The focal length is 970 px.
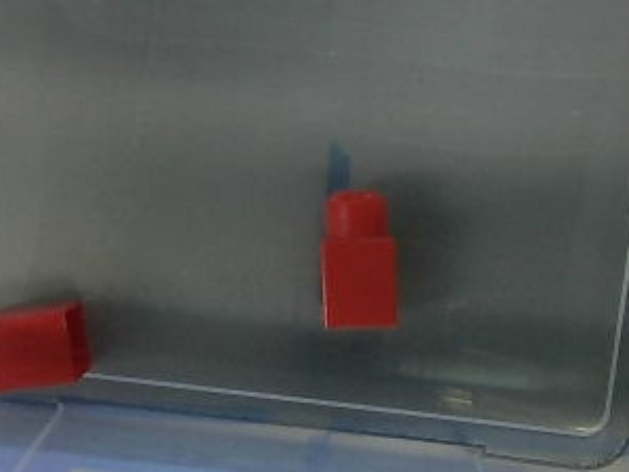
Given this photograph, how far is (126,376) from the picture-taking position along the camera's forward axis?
16.47 inches

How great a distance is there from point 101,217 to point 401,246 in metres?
0.128

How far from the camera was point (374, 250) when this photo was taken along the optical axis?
386mm

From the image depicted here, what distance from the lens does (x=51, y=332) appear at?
1.288 ft

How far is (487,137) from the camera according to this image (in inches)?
16.28

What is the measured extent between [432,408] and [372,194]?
9.7 cm

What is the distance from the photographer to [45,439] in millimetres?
410

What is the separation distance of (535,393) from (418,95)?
0.139 metres

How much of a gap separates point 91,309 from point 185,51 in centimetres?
11.6

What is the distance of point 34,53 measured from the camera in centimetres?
41.1

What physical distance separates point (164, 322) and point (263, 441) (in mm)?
67

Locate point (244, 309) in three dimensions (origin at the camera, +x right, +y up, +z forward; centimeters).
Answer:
(-3.0, -3.1, 41.7)

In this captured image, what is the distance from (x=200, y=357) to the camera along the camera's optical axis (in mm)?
418

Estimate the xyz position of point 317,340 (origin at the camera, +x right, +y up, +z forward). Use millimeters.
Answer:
(1, -45, 418)

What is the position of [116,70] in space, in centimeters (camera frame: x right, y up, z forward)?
(-8.3, 7.0, 41.2)

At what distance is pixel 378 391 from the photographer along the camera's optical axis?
41.9cm

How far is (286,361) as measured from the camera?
0.418 meters

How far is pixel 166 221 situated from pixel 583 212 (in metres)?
0.179
